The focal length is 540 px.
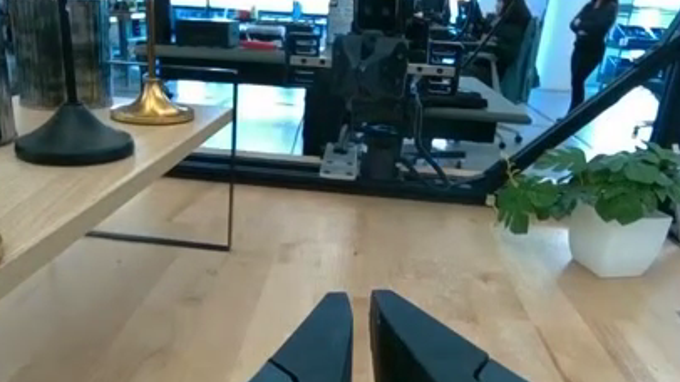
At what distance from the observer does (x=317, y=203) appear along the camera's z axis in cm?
70.6

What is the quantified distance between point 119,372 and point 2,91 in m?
0.20

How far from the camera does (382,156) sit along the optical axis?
762mm

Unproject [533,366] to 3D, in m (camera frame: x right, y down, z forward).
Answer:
(0.145, 0.132, 0.411)

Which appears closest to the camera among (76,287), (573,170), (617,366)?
(617,366)

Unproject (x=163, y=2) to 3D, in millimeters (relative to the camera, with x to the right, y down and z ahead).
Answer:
(-343, -364, 1042)

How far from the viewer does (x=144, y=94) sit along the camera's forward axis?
42.9 cm

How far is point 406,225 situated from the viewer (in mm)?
660

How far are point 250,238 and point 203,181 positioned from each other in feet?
0.69

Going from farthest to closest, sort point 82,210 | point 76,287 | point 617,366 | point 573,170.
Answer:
1. point 573,170
2. point 76,287
3. point 617,366
4. point 82,210

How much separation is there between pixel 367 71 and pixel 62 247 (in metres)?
0.38

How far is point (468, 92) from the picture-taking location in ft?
3.57

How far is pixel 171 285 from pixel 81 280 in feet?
0.27

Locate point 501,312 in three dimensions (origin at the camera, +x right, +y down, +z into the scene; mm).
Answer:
(141, 107, 481)

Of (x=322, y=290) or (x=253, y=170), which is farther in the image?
(x=253, y=170)

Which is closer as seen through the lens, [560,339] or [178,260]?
[560,339]

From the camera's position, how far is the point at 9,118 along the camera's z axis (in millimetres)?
336

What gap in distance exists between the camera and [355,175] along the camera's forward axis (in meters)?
0.77

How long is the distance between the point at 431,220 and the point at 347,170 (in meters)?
0.16

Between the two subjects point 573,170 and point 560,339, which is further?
point 573,170

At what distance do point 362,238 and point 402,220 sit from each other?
0.288 ft

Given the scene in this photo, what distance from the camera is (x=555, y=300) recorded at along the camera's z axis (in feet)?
1.68

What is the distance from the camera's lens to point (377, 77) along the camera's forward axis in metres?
0.55
